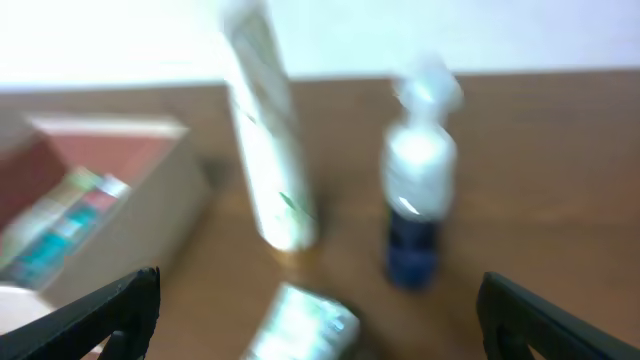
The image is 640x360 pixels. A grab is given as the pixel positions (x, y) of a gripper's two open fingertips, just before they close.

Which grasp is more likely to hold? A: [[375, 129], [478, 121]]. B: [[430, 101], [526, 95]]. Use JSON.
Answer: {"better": "A", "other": "misses"}

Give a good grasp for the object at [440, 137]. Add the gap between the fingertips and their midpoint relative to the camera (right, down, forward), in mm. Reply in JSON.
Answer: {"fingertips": [[380, 127], [468, 136]], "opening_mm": 51, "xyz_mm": [62, -28, 191]}

